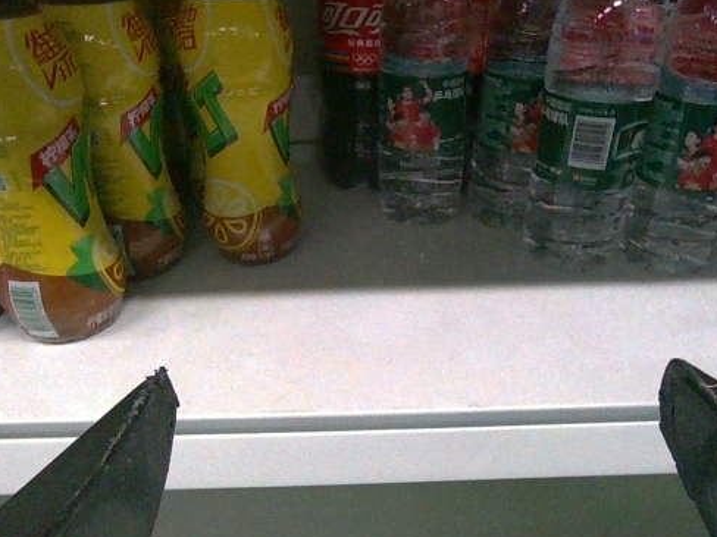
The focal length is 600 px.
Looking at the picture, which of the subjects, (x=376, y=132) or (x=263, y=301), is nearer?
(x=263, y=301)

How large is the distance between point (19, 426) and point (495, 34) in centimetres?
36.4

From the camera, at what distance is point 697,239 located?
14.81 inches

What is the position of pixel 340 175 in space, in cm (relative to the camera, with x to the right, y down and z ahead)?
(-1.5, -8.0, 51.1)

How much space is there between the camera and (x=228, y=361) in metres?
0.325

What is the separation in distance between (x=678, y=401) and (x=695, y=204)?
31.7cm

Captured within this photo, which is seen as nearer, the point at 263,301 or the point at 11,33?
the point at 11,33

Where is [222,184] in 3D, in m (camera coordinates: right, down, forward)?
(-0.086, -0.053, 0.376)

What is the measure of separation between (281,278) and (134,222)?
98 mm

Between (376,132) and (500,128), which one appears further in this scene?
(376,132)

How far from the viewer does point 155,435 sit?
0.091m

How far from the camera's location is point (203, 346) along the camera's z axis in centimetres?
33.5

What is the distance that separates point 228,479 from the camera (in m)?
0.287

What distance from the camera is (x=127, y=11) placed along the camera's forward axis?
30.5cm

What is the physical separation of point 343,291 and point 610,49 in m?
0.212

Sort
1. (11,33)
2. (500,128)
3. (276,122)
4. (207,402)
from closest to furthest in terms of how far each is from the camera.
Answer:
(11,33), (207,402), (276,122), (500,128)

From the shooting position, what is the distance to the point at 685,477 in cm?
9.3

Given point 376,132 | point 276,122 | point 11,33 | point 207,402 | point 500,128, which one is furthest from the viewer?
point 376,132

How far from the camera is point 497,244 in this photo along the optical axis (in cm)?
43.5

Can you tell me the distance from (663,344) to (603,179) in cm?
10.4

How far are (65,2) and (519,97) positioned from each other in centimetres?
27.8

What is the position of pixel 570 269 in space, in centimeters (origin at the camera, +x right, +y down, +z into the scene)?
(14.4, 0.1, 40.2)

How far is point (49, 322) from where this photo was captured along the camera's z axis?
1.041 ft
